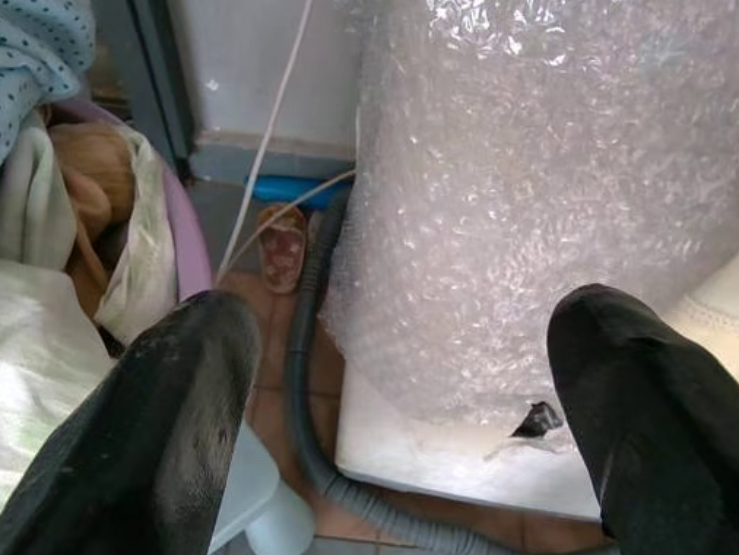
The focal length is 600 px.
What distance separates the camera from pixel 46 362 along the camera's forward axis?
16.9 centimetres

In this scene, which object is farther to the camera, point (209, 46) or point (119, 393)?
point (209, 46)

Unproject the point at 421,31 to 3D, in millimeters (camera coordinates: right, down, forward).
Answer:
(16, -74, 180)

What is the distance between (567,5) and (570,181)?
58 mm

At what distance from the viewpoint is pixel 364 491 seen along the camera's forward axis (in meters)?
0.752

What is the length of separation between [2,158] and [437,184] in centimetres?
14.6

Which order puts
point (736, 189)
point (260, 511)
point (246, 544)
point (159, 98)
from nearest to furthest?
point (736, 189) < point (260, 511) < point (246, 544) < point (159, 98)

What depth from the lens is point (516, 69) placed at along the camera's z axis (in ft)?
0.571

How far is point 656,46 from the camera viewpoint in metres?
0.160

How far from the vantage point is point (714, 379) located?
0.222 ft

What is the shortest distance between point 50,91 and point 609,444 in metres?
0.227

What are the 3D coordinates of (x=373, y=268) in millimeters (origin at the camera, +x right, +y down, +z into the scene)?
(2, -4, 278)

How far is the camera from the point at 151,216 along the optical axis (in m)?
0.259

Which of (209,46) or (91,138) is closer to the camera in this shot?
(91,138)

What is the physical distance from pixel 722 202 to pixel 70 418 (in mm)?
194

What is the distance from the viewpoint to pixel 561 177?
0.196m

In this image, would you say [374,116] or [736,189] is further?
[374,116]

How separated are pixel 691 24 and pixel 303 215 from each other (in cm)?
83.7

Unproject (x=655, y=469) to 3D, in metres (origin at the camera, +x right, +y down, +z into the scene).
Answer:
(0.033, 0.022, 0.069)

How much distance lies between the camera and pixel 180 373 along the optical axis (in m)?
0.070

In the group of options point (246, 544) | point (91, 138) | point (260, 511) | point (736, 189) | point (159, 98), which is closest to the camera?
point (736, 189)

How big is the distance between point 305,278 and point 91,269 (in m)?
0.685

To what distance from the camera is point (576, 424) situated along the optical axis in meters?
0.093
